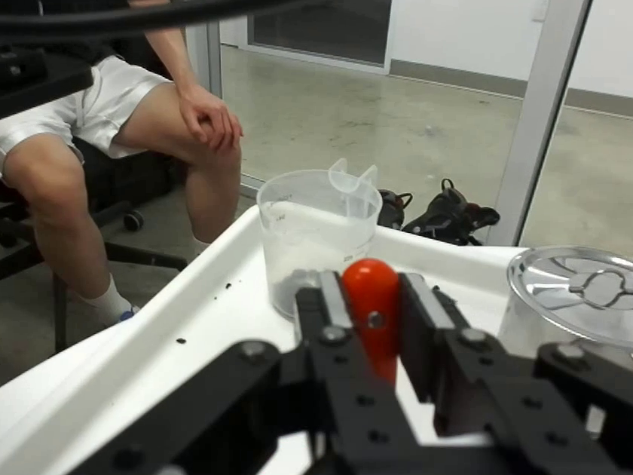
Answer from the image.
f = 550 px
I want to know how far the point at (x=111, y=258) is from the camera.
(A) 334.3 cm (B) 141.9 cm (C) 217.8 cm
B
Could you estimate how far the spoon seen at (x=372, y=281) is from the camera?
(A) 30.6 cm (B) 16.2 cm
B
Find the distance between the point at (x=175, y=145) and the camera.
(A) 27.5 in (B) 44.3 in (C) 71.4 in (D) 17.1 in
B
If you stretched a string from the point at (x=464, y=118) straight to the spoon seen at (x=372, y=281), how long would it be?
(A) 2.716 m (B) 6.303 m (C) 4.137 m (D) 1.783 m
A
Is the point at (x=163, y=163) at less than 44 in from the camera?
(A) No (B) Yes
A
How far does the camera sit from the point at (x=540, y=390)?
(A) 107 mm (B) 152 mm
A
